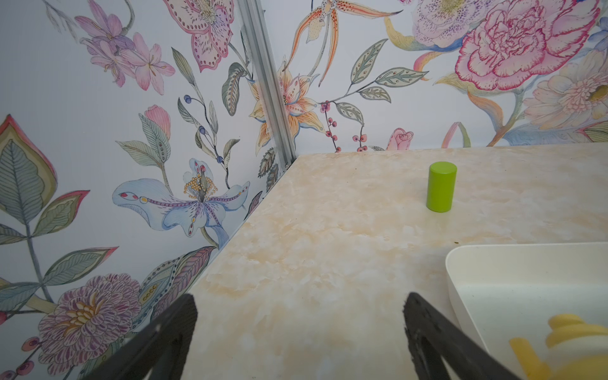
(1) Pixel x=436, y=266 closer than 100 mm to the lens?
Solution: Nope.
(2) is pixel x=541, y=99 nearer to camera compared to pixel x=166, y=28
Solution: Nope.
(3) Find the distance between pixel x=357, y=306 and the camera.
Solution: 208 mm.
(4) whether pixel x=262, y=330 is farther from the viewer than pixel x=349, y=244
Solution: Nope.
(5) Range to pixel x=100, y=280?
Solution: 239 mm.
